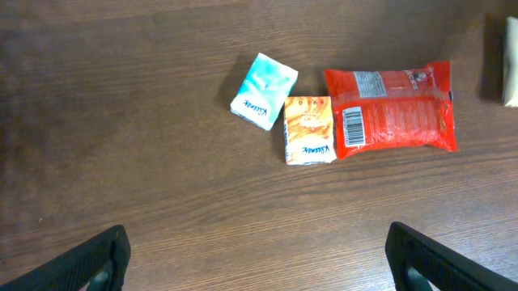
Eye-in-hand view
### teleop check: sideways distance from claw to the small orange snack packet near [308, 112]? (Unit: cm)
Right: 5.5 centimeters

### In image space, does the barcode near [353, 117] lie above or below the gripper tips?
Above

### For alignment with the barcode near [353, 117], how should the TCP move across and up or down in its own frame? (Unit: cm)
Right: 10.5 centimeters, then down: 2.8 centimeters

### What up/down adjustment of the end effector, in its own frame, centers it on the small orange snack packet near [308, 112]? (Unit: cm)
Down: 2.4 centimeters

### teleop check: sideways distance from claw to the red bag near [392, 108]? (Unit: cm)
Right: 15.1 centimeters

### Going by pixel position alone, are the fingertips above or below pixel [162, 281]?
Above

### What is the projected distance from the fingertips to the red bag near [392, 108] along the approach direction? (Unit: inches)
Roughly 8.4 inches

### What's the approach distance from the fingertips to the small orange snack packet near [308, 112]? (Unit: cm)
Roughly 21.0 centimeters

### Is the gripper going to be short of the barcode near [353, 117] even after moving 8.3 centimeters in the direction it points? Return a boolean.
True

